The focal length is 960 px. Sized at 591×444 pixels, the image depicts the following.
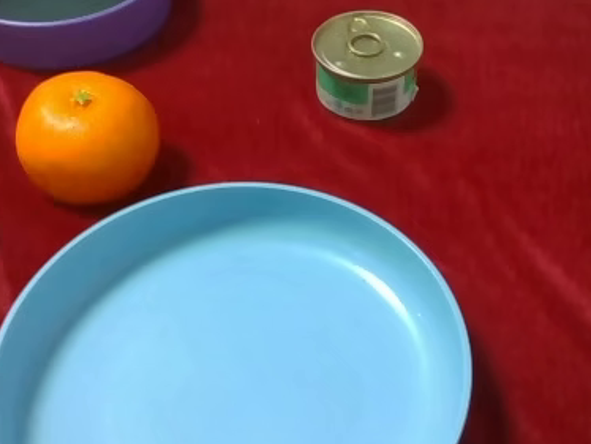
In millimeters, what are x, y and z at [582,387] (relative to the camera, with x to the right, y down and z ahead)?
(125, 72, 424)

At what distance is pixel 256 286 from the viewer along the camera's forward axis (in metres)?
0.45

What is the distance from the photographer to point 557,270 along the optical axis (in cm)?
46.7

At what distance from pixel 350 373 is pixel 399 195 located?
122mm

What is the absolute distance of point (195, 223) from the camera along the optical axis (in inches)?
18.27

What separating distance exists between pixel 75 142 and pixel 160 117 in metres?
0.09

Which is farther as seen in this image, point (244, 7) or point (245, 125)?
point (244, 7)

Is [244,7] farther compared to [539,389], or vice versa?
[244,7]

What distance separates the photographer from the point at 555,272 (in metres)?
0.47

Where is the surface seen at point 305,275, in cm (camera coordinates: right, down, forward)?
(0.5, 2.5, 45.6)

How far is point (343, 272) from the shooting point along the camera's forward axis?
455 mm

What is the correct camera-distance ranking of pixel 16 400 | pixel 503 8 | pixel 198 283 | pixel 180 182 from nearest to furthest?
1. pixel 16 400
2. pixel 198 283
3. pixel 180 182
4. pixel 503 8

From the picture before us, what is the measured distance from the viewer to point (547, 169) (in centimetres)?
51.4

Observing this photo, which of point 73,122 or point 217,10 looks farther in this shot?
point 217,10

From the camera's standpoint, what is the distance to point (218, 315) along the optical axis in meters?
0.45

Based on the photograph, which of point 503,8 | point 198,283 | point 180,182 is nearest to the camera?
point 198,283

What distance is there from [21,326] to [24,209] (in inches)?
4.32

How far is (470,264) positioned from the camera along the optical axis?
472 millimetres

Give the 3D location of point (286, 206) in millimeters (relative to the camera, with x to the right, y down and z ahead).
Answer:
(-4, -8, 461)

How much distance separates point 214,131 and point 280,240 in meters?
0.11

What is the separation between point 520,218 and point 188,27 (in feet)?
0.83

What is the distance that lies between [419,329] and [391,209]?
0.09 m

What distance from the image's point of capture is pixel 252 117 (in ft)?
1.81
